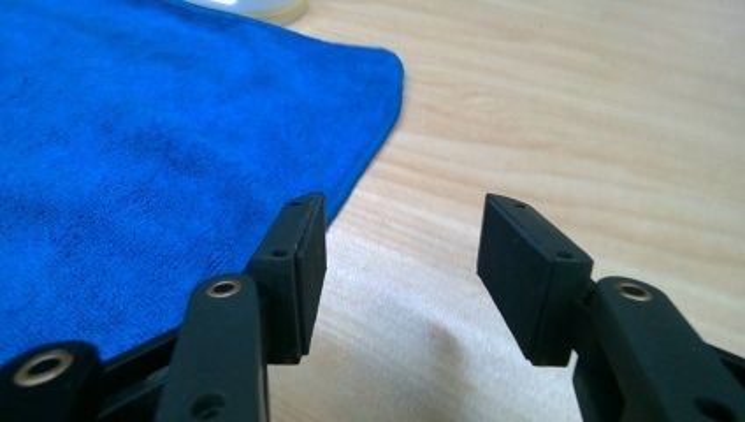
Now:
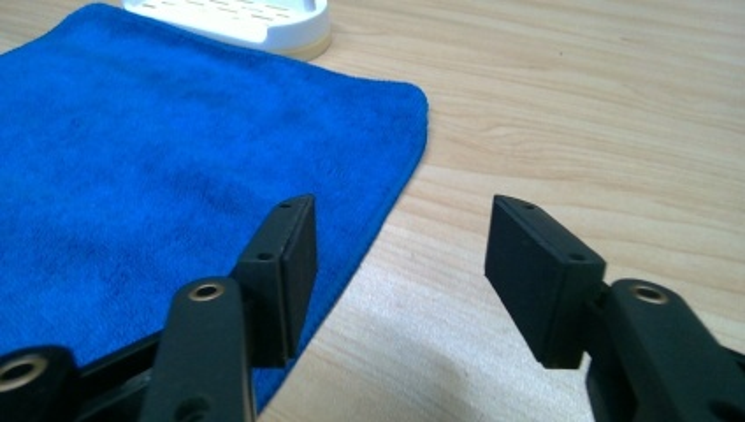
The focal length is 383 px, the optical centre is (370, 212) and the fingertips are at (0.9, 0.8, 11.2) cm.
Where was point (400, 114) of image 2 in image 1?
[375, 80]
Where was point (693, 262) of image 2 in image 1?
[661, 228]
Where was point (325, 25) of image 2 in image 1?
out of view
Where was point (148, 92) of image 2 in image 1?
[110, 52]
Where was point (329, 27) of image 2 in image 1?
out of view
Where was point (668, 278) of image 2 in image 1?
[637, 245]
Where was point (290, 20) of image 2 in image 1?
out of view
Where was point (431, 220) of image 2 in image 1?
[402, 186]
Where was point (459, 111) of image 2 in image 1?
[436, 79]
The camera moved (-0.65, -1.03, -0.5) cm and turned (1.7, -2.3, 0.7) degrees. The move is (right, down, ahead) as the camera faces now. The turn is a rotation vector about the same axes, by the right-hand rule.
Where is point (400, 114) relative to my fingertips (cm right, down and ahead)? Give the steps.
In image 1: (375, 80)
Lens distortion: small
Without the rotation = (375, 80) rotated by (-1.7, 2.3, -0.7) degrees = (389, 92)
Disparity in y = 92 - 114 = -22 px
Pixels from centre = 92 - 212 = -120 px
Depth = (focal length · move down - pixels from centre · move ahead) / disparity = (383 · (-1.03) - (-120) · (-0.5)) / (-22) = (-394.49 - 60) / (-22) = -454.49 / (-22) = 20.7 cm
Right of the camera = (x - centre x) · depth / focal length = (400 - 370) · 20.7 / 383 = 1.6 cm
Down from the camera = (y - centre y) · depth / focal length = (114 - 212) · 20.7 / 383 = -5.3 cm
From the fingertips = (right, down, depth) - fingertips = (1.6, -5.3, 20.7) - (0.9, 0.8, 11.2) = (0.7, -6.1, 9.5) cm
Between the fingers? no
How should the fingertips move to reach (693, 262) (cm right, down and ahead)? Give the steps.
In image 1: (661, 228)
Lens distortion: small
Without the rotation = (661, 228) rotated by (-1.7, 2.3, -0.7) degrees = (687, 236)
Disparity in y = 236 - 262 = -26 px
Pixels from centre = 236 - 212 = 24 px
Depth = (focal length · move down - pixels from centre · move ahead) / disparity = (383 · (-1.03) - 24 · (-0.5)) / (-26) = (-394.49 - (-12)) / (-26) = -382.49 / (-26) = 14.7 cm
Right of the camera = (x - centre x) · depth / focal length = (693 - 370) · 14.7 / 383 = 12.4 cm
Down from the camera = (y - centre y) · depth / focal length = (262 - 212) · 14.7 / 383 = 1.9 cm
From the fingertips = (right, down, depth) - fingertips = (12.4, 1.9, 14.7) - (0.9, 0.8, 11.2) = (11.5, 1.1, 3.5) cm
Between the fingers? no
